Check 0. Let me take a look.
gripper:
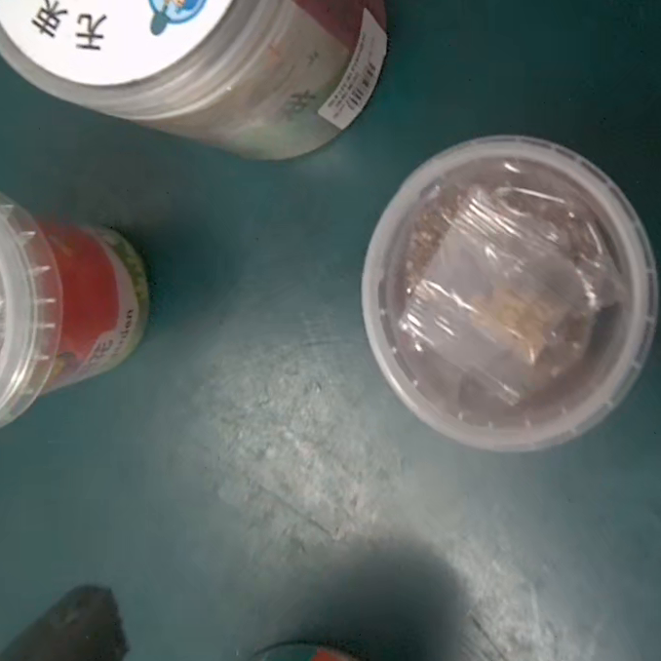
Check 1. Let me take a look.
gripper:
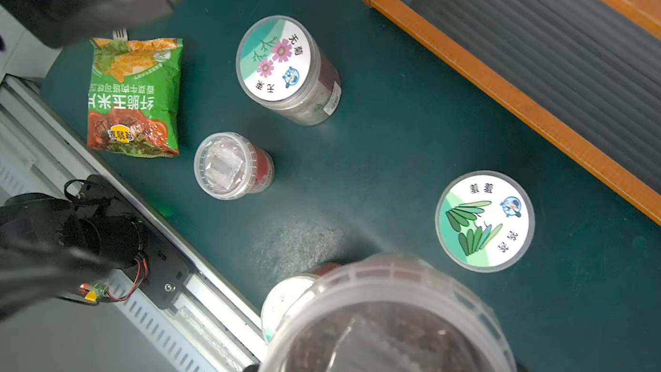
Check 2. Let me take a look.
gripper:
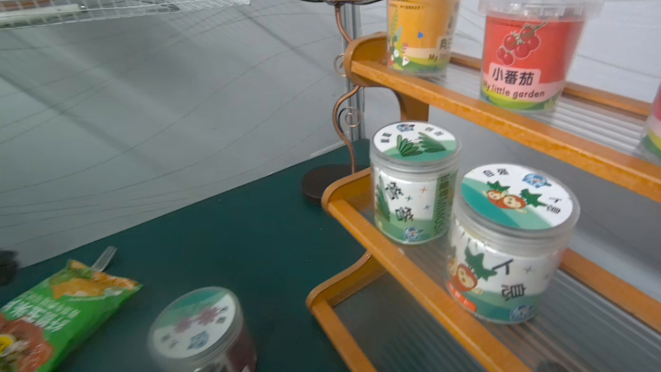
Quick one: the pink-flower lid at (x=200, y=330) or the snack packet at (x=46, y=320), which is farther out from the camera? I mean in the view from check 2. The snack packet, I'd say.
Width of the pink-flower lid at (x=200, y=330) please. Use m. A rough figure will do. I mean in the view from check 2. I'd put it at 0.09m.
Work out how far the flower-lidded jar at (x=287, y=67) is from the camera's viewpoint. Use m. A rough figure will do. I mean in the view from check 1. About 0.31m from the camera.
